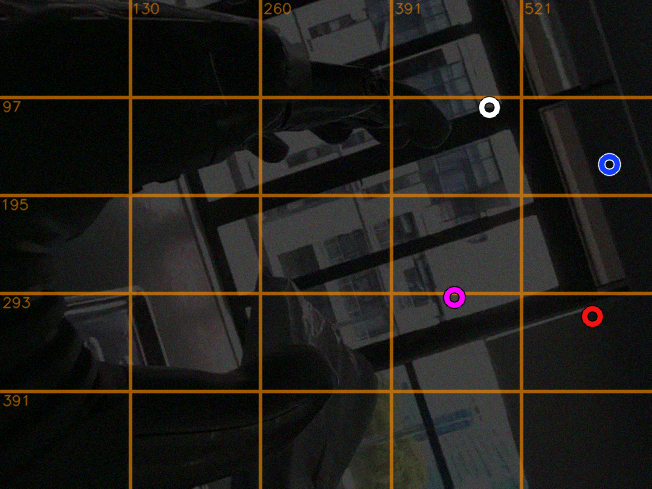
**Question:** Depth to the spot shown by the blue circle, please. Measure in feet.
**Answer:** Along the camera's viewing axis, the spot shown by the blue circle is 8.3 ft out.

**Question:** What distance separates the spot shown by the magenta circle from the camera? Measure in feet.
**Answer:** The camera is separated from the spot shown by the magenta circle by 8.9 ft.

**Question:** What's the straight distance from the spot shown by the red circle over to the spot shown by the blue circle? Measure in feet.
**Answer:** From the spot shown by the red circle to the spot shown by the blue circle it is 3.0 ft.

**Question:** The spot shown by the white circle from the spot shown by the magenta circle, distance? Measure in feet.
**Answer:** As the crow flies, the spot shown by the white circle to the spot shown by the magenta circle is 3.9 ft.

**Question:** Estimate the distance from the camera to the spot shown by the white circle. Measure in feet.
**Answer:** The spot shown by the white circle sits 8.7 ft from the camera.

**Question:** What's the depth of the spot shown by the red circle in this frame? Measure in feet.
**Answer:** The depth of the spot shown by the red circle is 8.5 ft.

